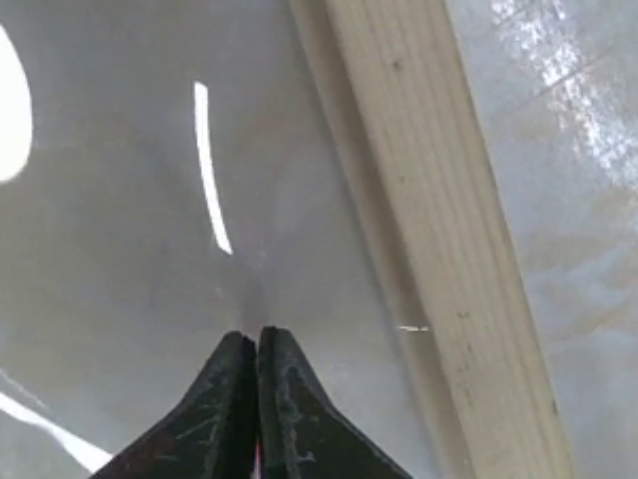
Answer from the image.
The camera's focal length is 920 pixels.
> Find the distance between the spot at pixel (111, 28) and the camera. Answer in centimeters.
Approx. 13.8 cm
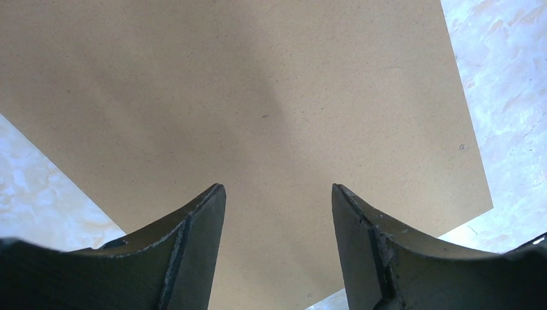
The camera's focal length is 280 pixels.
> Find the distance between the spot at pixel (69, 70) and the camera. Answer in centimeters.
Approx. 18.6 cm
